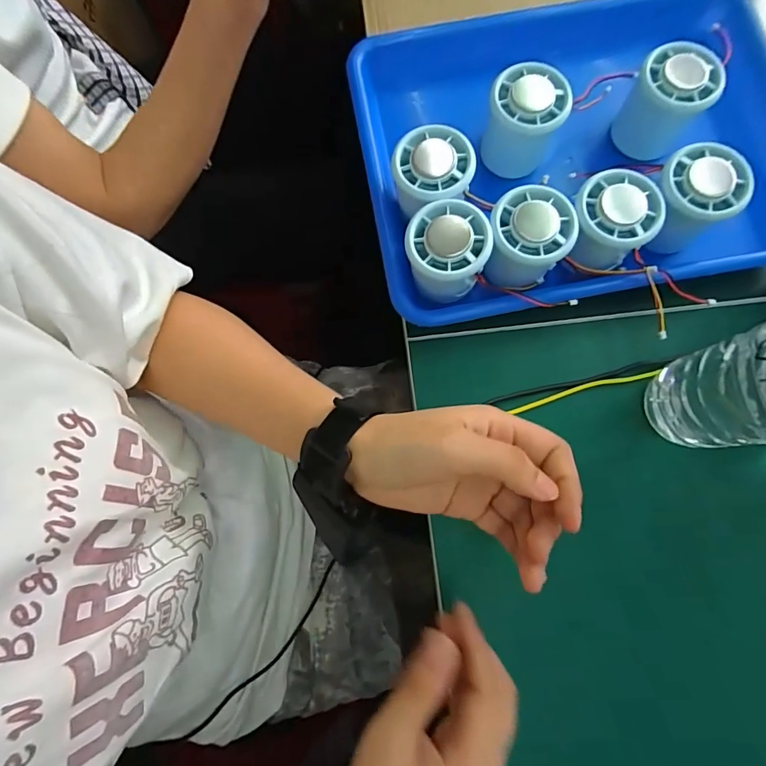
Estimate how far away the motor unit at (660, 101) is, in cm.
34.0
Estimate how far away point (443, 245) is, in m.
0.285
